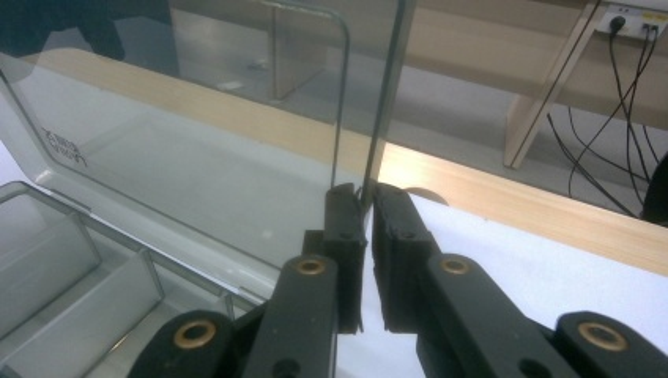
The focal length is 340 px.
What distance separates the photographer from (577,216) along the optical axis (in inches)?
12.26

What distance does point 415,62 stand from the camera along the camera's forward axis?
58.17 inches

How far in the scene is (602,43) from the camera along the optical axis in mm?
1139

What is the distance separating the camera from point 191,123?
13.5 cm

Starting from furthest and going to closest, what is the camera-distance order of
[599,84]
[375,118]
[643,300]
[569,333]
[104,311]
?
[599,84], [643,300], [104,311], [375,118], [569,333]

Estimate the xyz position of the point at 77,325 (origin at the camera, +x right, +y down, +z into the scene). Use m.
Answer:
(-0.107, 0.057, 0.143)

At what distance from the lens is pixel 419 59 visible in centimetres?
146.3

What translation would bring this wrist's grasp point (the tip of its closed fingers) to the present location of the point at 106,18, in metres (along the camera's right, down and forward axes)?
(-0.090, -0.067, 0.008)

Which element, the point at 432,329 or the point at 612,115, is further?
the point at 612,115

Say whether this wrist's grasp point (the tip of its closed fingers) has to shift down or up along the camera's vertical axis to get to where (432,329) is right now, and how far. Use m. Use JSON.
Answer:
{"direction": "down", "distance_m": 0.021}

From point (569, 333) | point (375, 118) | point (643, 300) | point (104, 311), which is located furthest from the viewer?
point (643, 300)

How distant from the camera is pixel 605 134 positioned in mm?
1777

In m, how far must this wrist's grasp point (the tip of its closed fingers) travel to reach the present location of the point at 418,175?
0.238

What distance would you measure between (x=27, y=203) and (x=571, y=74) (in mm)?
1534

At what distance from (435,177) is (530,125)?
4.323ft

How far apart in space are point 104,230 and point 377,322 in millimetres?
153

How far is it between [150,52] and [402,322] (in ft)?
0.389

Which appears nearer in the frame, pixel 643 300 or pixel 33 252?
pixel 33 252

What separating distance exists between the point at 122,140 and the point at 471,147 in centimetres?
168.7

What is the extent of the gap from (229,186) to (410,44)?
146.8 cm

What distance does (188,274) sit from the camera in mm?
158

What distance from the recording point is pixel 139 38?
0.117m

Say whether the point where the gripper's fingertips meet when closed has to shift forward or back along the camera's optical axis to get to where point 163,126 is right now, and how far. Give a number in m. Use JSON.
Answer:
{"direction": "forward", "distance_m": 0.036}

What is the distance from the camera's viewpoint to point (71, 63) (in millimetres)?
153

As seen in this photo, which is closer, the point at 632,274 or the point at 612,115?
the point at 632,274

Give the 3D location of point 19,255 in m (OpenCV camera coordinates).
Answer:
(-0.147, 0.031, 0.159)

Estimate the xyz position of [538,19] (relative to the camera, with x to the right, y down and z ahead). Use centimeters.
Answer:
(72.2, -59.9, 120.0)
